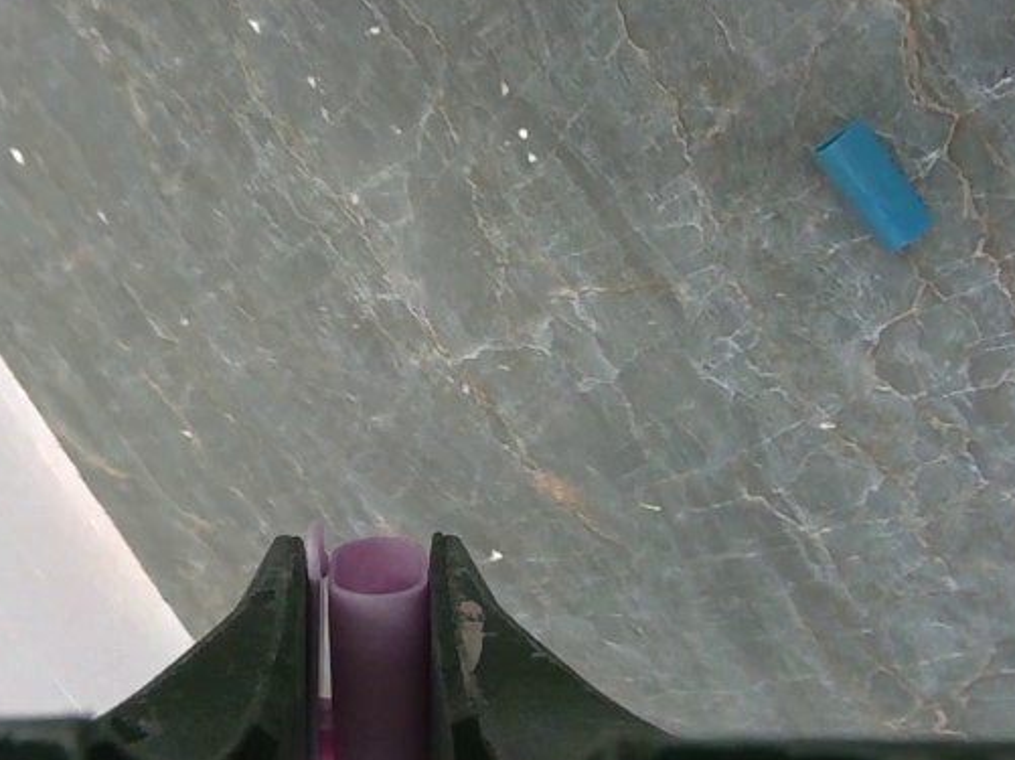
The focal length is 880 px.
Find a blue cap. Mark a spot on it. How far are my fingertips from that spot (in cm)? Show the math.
Where the fingertips would meet: at (374, 548), depth ≈ 14.9 cm
Blue cap: at (853, 157), depth ≈ 20.1 cm
Forward = object depth - fingertip depth = 20.1 - 14.9 = 5.2 cm
Right of the fingertips ≈ 11.0 cm
Down from the fingertips ≈ -8.4 cm
Distance = √(forward² + right² + down²) = √(5.2² + 11.0² + (-8.4)²) = 14.8 cm
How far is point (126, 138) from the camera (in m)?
0.356
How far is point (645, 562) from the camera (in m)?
0.326
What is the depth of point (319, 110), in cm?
29.1
